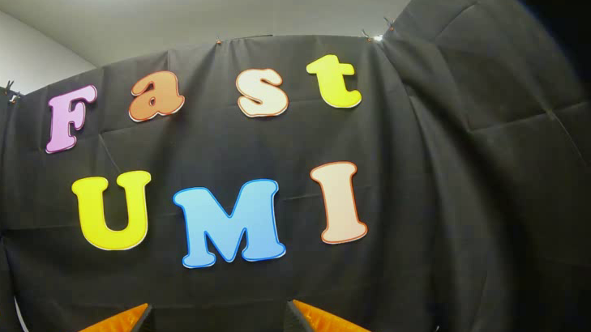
- Which one is closer to the lens, the spot at pixel <187, 308> or the spot at pixel <256, 98>, in this image?
= spot at pixel <187, 308>
- i need the depth for the spot at pixel <291, 59>
(Unit: centimeters) Round it. Just the number.
= 104
- How far is the spot at pixel <256, 98> to the spot at pixel <273, 100> in centimeters? Round it. Just the number.
= 6
- What depth would a depth sensor at the camera report for the spot at pixel <387, 268> in centimeters? Round it. Just the number.
= 86
